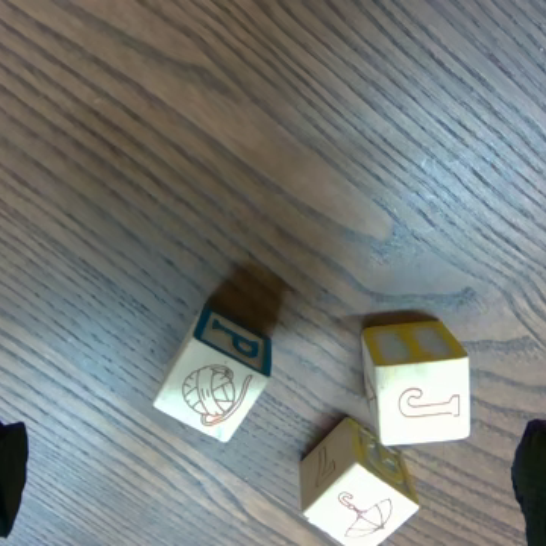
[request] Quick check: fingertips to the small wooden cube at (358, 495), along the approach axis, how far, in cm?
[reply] 5.1 centimeters
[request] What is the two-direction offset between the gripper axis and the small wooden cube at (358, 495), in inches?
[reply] 1.5 inches right and 2.9 inches down
